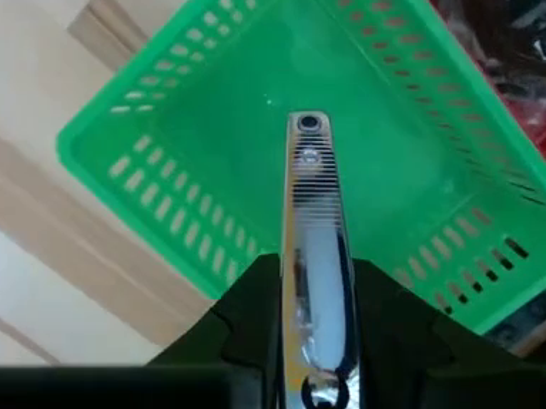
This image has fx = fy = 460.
The green plastic basket at column 237, row 178 sits deeper in the scene than the point at column 311, row 271, by 0.118 m.
The point at column 44, row 154 appears at a camera distance of 0.198 m.
From the camera's viewpoint, the closer of the point at column 415, row 76 and the point at column 243, row 205 is the point at column 415, row 76.
The camera's distance to the point at column 381, row 230 is greater than its distance to the point at column 526, row 66 by 0.051 m.
The distance from the camera to the point at column 523, row 47 is 0.160 m.
The straight-line distance between the point at column 526, row 66 and the green plastic basket at column 237, row 178 is 0.120 m.
